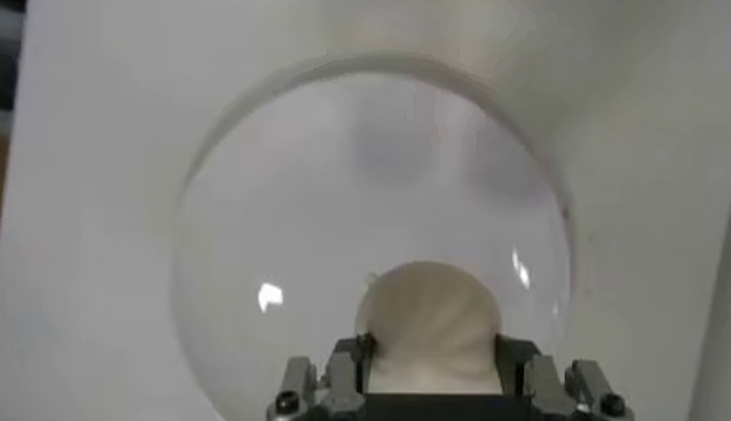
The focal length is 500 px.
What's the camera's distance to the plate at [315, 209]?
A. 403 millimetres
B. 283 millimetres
A.
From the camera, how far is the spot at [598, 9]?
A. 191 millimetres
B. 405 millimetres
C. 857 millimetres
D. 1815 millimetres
B.
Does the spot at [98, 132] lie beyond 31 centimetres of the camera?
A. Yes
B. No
A.
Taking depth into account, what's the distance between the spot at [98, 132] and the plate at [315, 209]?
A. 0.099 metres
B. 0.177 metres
B.
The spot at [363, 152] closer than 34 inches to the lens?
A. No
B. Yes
B.
